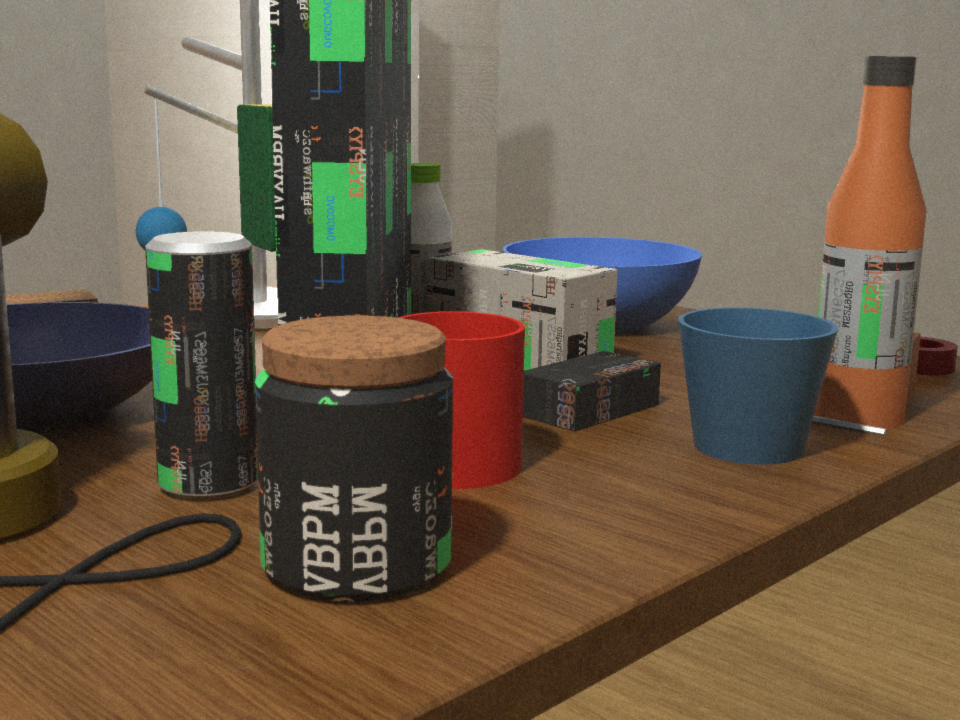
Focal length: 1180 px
| pixel (267, 322) depth value | 100.6 cm |
| estimated depth of the bottle located at (874, 256) | 72.9 cm |
| distance between the bottle located at (874, 256) and the jar located at (354, 456) | 40.0 cm |
| closer one (the cup located at (754, 380), the jar located at (354, 456)) | The jar |
| greater camera distance (pixel (261, 129), pixel (479, 376)) | Pixel (261, 129) |
